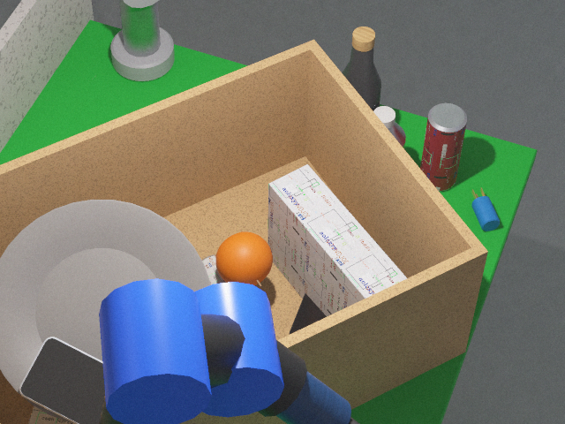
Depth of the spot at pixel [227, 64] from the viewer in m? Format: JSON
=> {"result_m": 2.10}
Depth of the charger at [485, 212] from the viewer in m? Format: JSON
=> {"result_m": 1.90}
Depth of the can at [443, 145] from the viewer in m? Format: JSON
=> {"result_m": 1.87}
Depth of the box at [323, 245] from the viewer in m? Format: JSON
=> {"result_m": 1.70}
